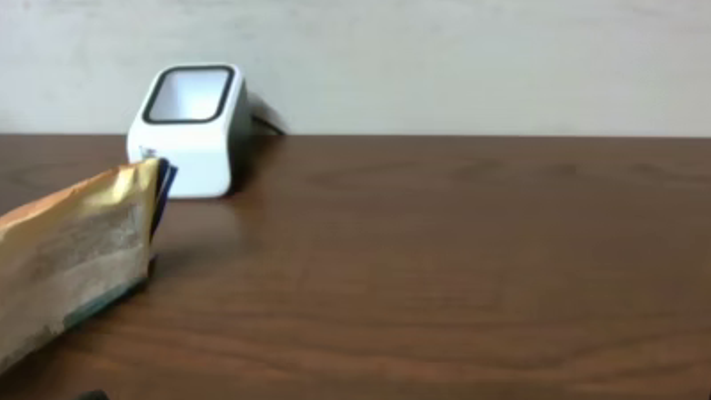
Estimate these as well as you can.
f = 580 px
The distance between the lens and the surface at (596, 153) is 21.3 inches.
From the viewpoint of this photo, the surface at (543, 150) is 22.0 inches away.
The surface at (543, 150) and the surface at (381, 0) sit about 8.3 inches from each other.
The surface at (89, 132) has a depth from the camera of 26.7 inches.
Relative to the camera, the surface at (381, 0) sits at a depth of 21.8 inches.
